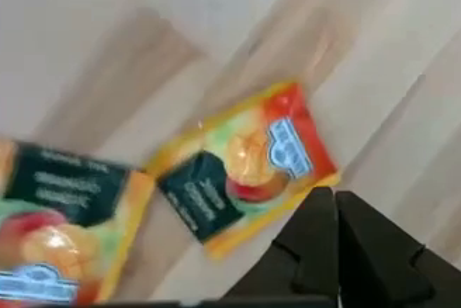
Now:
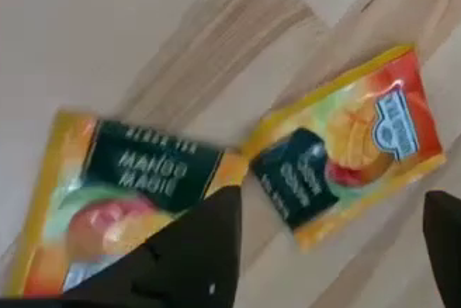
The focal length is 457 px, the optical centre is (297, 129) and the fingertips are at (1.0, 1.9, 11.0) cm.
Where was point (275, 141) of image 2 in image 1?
[178, 162]
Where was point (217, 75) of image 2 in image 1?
[122, 105]
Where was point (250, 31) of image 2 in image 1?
[150, 69]
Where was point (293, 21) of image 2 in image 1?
[188, 61]
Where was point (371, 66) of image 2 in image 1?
[260, 98]
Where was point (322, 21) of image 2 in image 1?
[214, 61]
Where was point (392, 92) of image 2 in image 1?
[281, 119]
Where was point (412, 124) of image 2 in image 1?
[303, 146]
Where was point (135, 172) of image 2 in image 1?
[50, 189]
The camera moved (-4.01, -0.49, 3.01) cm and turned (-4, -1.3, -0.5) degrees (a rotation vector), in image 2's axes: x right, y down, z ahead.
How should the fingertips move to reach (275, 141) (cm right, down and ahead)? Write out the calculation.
Same point in image 1: (178, 162)
Lens distortion: small
With the camera's turn undone = (178, 162) rotated by (4, 1.3, 0.5) degrees = (189, 129)
Parallax in x = 189 − 275 = -86 px
Pixels from centre = 189 − 297 = -108 px
Depth = (focal length × move right − pixels from centre × move ahead) / parallax = (457 × (-4.01) − (-108) × 3.01) / (-86) = (-1832.57 − (-325.08)) / (-86) = -1507.49 / (-86) = 17.5 cm
Right of the camera = (x − centre x) × depth / focal length = (275 − 297) × 17.5 / 457 = -0.8 cm
Down from the camera = (y − centre y) × depth / focal length = (141 − 129) × 17.5 / 457 = 0.5 cm
From the fingertips = (right, down, depth) − fingertips = (-0.8, 0.5, 17.5) − (1.0, 1.9, 11.0) = (-1.8, -1.4, 6.5) cm
Between the fingers? no
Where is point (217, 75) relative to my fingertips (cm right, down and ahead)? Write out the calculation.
Same point in image 1: (122, 105)
Lens distortion: small
With the camera's turn undone = (122, 105) rotated by (4, 1.3, 0.5) degrees = (133, 72)
Parallax in x = 133 − 217 = -84 px
Pixels from centre = 133 − 297 = -164 px
Depth = (focal length × move right − pixels from centre × move ahead) / parallax = (457 × (-4.01) − (-164) × 3.01) / (-84) = (-1832.57 − (-493.64)) / (-84) = -1338.93 / (-84) = 15.9 cm
Right of the camera = (x − centre x) × depth / focal length = (217 − 297) × 15.9 / 457 = -2.8 cm
Down from the camera = (y − centre y) × depth / focal length = (75 − 129) × 15.9 / 457 = -1.9 cm
From the fingertips = (right, down, depth) − fingertips = (-2.8, -1.9, 15.9) − (1.0, 1.9, 11.0) = (-3.8, -3.8, 4.9) cm
Between the fingers? no
